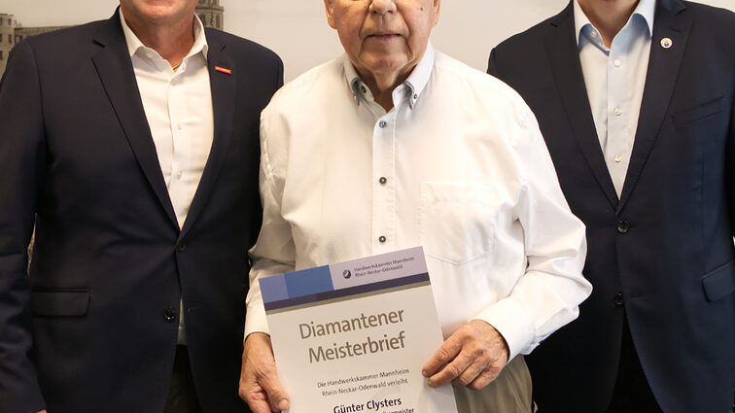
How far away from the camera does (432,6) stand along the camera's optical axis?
157 centimetres

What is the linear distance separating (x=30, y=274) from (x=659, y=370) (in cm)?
144

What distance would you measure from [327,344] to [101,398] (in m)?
0.59

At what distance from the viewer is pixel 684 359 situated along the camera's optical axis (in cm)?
174

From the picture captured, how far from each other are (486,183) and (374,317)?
1.10ft

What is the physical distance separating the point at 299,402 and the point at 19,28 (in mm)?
1663

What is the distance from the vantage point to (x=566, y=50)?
71.4 inches

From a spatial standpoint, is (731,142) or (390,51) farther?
(731,142)

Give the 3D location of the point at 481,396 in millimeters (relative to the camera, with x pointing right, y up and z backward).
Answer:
(220, -363, -1558)

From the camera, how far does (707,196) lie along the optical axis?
175cm

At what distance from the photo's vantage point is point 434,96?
1.58 meters

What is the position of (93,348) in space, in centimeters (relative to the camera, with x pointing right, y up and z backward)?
(-59, -30, -176)

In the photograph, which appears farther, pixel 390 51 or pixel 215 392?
pixel 215 392

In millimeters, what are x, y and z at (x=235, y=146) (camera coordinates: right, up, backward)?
(-294, 137, -1791)

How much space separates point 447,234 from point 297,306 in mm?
311

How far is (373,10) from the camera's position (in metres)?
1.47

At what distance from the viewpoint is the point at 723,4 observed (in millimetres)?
2463

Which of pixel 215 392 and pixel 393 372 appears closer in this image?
pixel 393 372

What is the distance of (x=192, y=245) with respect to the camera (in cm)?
176

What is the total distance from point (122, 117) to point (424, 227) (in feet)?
2.37

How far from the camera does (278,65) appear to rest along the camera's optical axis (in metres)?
1.97
